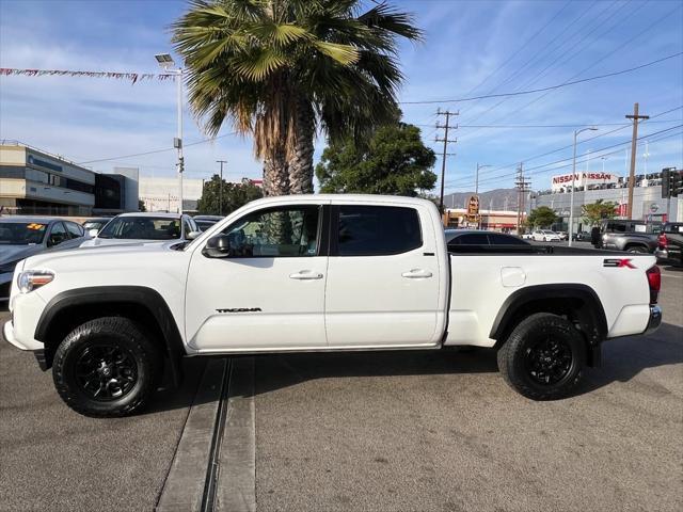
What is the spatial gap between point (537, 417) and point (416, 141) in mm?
29084

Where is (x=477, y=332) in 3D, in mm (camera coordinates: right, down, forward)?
(1241, 696, 4875)

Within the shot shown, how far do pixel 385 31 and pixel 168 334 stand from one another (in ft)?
27.6

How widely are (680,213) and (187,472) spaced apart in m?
79.7

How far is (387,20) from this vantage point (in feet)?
34.9

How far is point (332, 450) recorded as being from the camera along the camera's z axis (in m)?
3.86

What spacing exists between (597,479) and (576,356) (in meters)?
1.58

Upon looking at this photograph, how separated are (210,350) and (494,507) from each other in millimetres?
2505

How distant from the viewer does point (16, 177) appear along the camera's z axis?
62875mm

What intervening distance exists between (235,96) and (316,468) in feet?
26.7

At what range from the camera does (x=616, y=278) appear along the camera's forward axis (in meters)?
5.05

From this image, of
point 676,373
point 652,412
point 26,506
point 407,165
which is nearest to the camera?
point 26,506

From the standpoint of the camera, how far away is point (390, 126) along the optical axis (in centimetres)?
1181

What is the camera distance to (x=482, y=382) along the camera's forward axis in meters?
5.48

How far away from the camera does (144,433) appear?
4.11 metres

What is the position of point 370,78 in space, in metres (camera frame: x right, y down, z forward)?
(0.59, -3.58, 10.76)

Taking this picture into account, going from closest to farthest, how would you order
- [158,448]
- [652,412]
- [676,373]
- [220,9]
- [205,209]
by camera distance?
[158,448], [652,412], [676,373], [220,9], [205,209]

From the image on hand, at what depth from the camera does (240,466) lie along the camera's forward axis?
3.61 m

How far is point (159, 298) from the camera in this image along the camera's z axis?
14.1 ft

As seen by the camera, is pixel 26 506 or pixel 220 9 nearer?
pixel 26 506

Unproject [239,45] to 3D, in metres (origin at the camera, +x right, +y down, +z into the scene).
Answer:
(-1.78, -3.69, 9.35)

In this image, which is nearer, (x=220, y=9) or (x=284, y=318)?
(x=284, y=318)

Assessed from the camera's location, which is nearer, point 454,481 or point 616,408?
point 454,481
